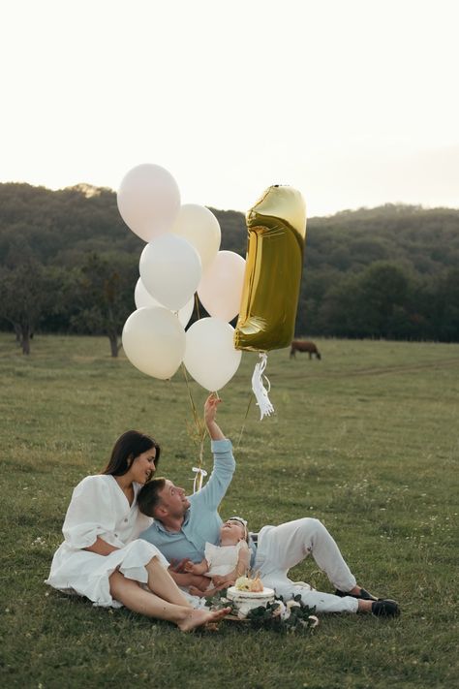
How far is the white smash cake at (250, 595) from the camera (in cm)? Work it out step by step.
Edges: (236, 614), (273, 590)
True size ≈ 28.4 cm
Size in the image = √((273 - 236)² + (614 - 590)²) = 44 px
Focal length ≈ 900 px
Depth = focal length · true size / size in the image = 900 · 28.4 / 44 = 580.9 cm
